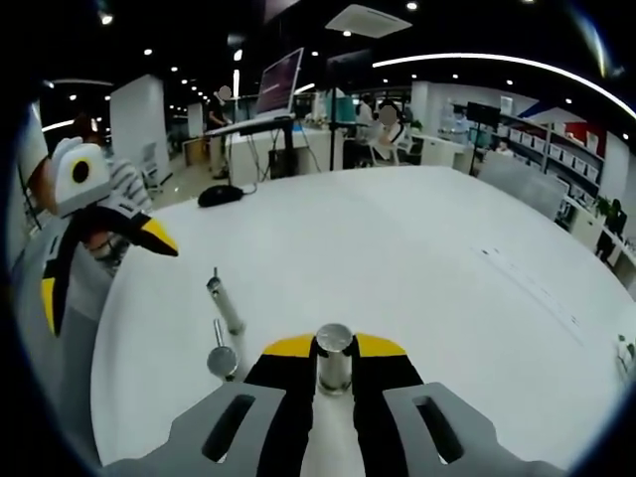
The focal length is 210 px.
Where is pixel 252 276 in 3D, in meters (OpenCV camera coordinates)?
(-0.090, 0.041, 0.236)

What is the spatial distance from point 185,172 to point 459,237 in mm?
5151

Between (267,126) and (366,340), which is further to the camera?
(267,126)

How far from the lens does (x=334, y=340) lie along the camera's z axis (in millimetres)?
105

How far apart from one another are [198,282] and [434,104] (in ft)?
21.262

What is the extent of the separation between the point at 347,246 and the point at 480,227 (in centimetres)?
30.2

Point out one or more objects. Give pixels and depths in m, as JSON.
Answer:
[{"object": "upright metal pin", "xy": [334, 364], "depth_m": 0.107}]

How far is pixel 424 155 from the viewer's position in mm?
2994

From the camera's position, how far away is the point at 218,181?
2.993 m

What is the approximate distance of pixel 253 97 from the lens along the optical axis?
13.306ft

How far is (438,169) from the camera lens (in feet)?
2.549

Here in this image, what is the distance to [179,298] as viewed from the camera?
7.70 inches

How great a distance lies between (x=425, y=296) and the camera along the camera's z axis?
0.213 m

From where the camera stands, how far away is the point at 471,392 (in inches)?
4.45

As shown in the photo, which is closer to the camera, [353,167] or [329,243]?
[329,243]

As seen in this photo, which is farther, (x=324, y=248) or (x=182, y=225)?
(x=182, y=225)

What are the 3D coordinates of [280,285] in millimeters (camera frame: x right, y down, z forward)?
(-53, 48, 227)

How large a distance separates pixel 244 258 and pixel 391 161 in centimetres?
226.2
